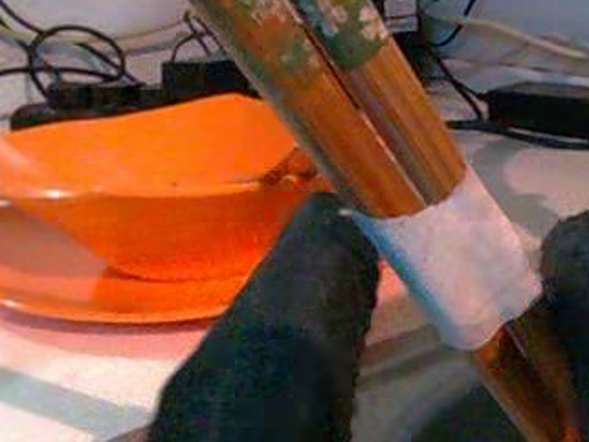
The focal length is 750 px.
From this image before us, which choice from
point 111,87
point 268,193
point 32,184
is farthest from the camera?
point 111,87

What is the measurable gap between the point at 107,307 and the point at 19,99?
0.509 m

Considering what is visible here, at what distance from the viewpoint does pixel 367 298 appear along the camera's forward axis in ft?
0.310

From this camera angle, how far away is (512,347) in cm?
9.6

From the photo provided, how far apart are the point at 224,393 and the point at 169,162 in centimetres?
37.3

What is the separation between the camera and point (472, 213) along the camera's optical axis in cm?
8.8

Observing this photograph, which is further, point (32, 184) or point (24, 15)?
point (24, 15)

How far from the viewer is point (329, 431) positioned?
6.9cm

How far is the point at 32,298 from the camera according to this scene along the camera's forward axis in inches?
13.27

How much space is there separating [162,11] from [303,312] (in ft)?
2.542

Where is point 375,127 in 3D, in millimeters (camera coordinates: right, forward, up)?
(9, 82, 10)

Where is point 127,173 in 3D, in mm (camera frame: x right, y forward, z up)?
(-90, 420, 26)

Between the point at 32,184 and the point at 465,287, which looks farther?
the point at 32,184

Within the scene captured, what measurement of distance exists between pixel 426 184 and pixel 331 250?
0.017m

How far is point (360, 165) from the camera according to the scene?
8.2cm

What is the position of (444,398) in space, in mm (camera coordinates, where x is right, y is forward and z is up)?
(51, 245, -60)

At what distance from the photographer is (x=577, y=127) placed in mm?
521

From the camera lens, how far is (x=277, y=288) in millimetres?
86

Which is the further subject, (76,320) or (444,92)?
(444,92)

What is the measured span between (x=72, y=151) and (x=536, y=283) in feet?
1.150

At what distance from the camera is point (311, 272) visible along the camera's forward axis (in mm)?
90

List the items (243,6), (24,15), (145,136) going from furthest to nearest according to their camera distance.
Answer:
(24,15)
(145,136)
(243,6)

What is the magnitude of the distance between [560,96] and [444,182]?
1.623 ft
